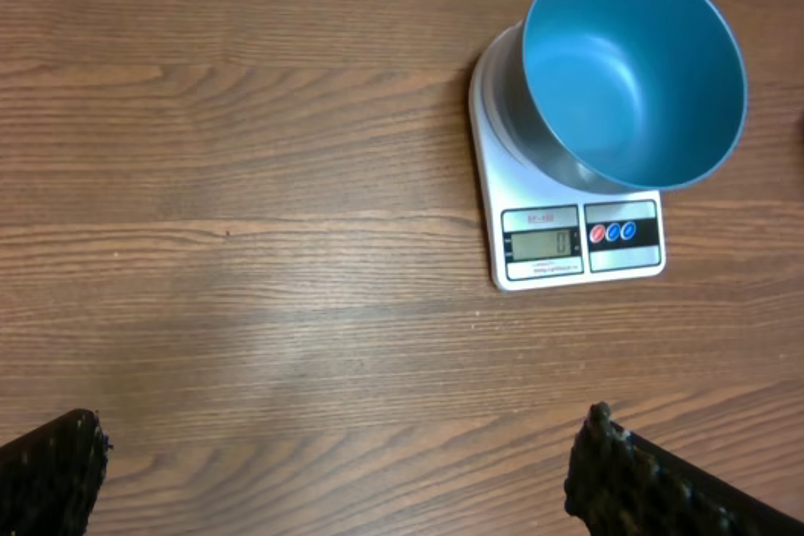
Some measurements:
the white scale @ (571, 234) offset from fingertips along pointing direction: 0.290 metres.
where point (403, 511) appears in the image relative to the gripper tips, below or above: Below.
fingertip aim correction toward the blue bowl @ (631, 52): Right by 0.230 metres; up by 0.052 metres.
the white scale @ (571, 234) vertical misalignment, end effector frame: Down by 0.079 metres.
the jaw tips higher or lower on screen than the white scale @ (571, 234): Lower.
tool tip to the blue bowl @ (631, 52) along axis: 0.354 metres.
